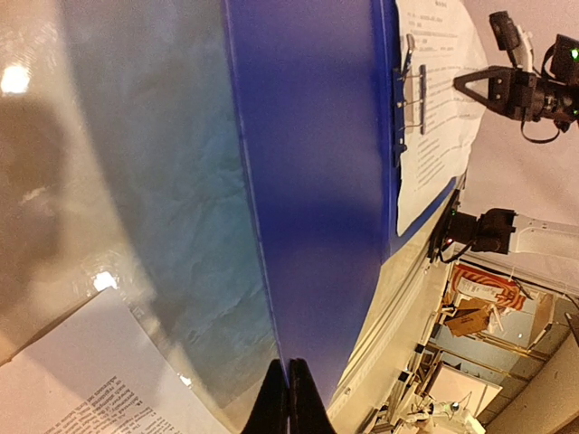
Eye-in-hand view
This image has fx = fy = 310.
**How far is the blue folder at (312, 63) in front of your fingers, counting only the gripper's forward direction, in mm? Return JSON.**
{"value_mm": 127}

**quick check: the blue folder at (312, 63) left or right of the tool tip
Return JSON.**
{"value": "right"}

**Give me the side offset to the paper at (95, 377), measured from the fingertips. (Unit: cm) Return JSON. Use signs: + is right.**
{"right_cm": -8.8}

